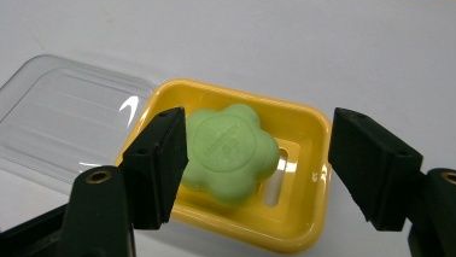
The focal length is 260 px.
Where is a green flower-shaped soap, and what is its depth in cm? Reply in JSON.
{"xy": [233, 150], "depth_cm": 15.4}
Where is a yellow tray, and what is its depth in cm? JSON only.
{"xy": [292, 227], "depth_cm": 16.1}
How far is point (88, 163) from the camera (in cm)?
20.3
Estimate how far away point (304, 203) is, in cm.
16.3
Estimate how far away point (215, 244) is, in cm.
17.1
